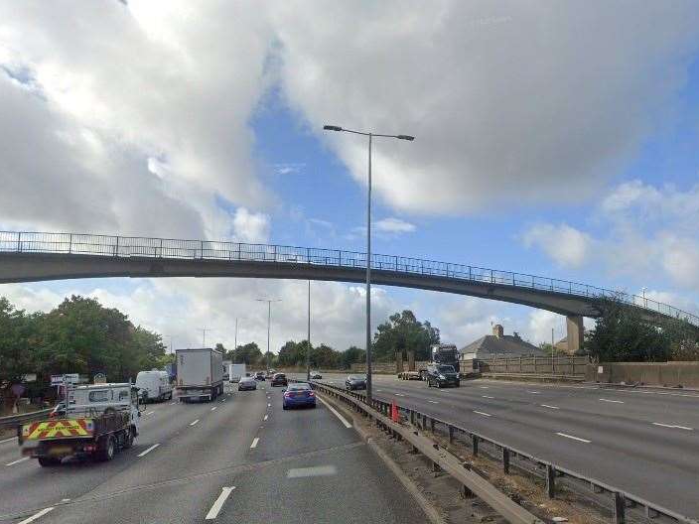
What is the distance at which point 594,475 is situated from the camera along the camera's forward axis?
12241 mm

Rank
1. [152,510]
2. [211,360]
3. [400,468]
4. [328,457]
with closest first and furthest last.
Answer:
[152,510]
[400,468]
[328,457]
[211,360]

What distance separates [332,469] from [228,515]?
4.54 meters

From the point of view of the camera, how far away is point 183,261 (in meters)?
44.4

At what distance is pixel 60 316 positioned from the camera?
182 ft

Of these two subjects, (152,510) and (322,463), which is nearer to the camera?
(152,510)

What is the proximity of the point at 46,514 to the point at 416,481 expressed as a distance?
621cm

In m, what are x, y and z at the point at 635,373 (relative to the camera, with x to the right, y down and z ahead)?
(19.68, 7.68, 45.24)

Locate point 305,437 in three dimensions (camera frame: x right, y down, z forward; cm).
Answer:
(-142, 564, 2096)

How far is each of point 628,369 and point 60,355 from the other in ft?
132

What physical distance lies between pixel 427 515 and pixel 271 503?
107 inches

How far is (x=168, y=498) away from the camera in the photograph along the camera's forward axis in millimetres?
11174

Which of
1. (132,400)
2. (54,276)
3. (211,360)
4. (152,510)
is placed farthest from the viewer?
(211,360)

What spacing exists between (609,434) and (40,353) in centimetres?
3950

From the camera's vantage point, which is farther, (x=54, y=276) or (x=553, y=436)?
(x=54, y=276)

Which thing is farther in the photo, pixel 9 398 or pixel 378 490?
pixel 9 398

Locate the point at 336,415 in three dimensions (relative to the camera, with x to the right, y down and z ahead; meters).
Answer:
(-0.62, 7.04, 29.95)

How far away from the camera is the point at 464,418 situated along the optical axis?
2553cm

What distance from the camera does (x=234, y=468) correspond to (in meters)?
14.5

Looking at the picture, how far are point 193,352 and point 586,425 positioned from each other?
30333mm

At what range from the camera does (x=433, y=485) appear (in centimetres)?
1135

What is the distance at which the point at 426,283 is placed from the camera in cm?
5329

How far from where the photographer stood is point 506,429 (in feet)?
68.7
